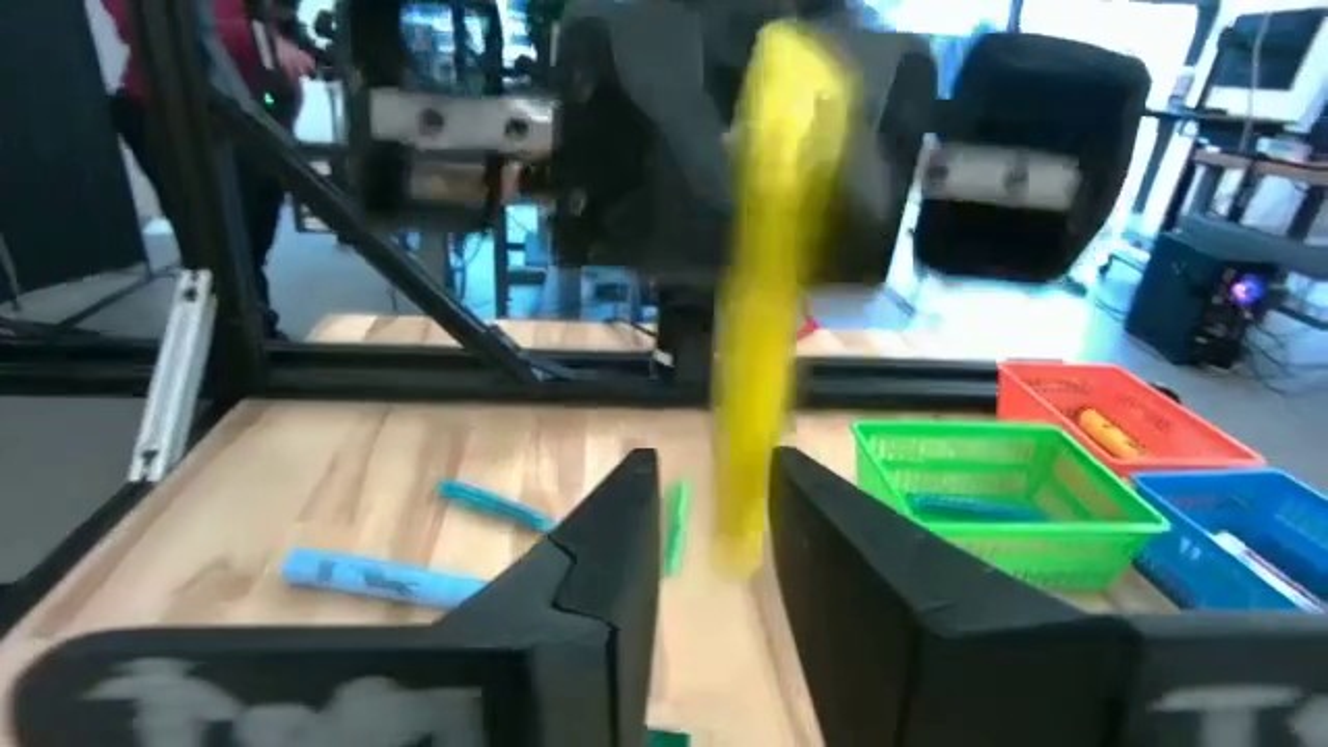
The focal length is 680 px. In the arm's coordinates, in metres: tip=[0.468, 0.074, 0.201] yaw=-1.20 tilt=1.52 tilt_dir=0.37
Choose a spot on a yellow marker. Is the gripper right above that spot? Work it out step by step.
Yellow marker: pixel (777, 198)
Spot straight below the gripper: (725, 482)
Gap right in the picture: about 0.004 m
Gap up in the picture: about 0.002 m
Picture right, in the arm's axes = (cos(yaw), sin(yaw)) = (cos(-1.20), sin(-1.20)) = (0.362, -0.932)
Picture up, in the arm's axes = (-sin(yaw), cos(yaw)) = (0.932, 0.362)
Move = gap right * picture right + gap up * picture up = 0.004 * (0.362, -0.932) + 0.002 * (0.932, 0.362) = (0.003, -0.003) m
Target = tip + move = (0.468, 0.074) + (0.003, -0.003) = (0.471, 0.071) m
Length of the move = sqrt(0.003^2 + (-0.003)^2) = 0.004 m
Lined up (within 0.02 m)? 0.004 < 0.02, so yes
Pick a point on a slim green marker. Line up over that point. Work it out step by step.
Slim green marker: pixel (679, 490)
Spot straight below the gripper: (725, 482)
Gap right in the picture: about 0.007 m (as if seen from straight overhead; perspective puts the point's pixel left of the landing spot)
Gap up in the picture: about 0.298 m
Picture right, in the arm's axes = (cos(yaw), sin(yaw)) = (cos(-1.20), sin(-1.20)) = (0.362, -0.932)
Picture up, in the arm's axes = (-sin(yaw), cos(yaw)) = (0.932, 0.362)
Move = gap right * picture right + gap up * picture up = 0.007 * (0.362, -0.932) + 0.298 * (0.932, 0.362) = (0.280, 0.101) m
Target = tip + move = (0.468, 0.074) + (0.280, 0.101) = (0.748, 0.175) m
Length of the move = sqrt(0.280^2 + 0.101^2) = 0.298 m
Lined up before moving (within 0.02 m)? 0.298 >= 0.02, so no
